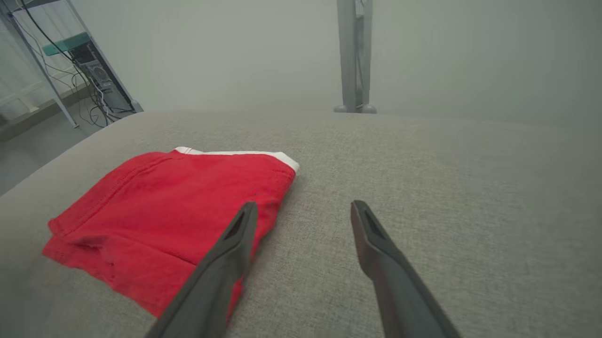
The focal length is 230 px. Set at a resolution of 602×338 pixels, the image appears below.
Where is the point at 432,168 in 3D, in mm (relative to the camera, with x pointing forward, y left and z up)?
(235, -136, -1)

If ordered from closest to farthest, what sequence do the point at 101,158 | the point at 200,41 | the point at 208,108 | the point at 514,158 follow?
the point at 514,158, the point at 101,158, the point at 200,41, the point at 208,108

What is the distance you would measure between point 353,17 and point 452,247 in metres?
0.52

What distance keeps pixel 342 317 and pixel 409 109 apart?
1.863ft

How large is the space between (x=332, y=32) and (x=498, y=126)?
0.40 meters

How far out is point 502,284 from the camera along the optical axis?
14.3cm

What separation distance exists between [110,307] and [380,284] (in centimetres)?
21.9

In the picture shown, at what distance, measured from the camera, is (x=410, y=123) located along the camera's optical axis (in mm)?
322

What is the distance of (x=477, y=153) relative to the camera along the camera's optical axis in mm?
247

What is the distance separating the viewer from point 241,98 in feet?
2.54

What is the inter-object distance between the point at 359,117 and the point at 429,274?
0.25 meters

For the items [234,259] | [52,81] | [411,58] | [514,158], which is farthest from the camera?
[52,81]

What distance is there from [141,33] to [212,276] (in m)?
0.97

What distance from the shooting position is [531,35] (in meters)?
0.40

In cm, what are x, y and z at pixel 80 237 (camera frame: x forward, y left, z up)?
(16.7, 16.4, -5.2)

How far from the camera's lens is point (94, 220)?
0.18 m

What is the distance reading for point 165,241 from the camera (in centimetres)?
16.3

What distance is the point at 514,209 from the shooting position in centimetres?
18.4

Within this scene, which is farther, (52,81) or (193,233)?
(52,81)

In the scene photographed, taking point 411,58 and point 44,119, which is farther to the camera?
point 44,119

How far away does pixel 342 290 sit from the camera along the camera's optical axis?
6.18 inches

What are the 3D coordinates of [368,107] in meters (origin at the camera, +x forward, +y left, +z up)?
(0.636, -0.189, 0.167)

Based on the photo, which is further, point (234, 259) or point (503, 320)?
point (503, 320)
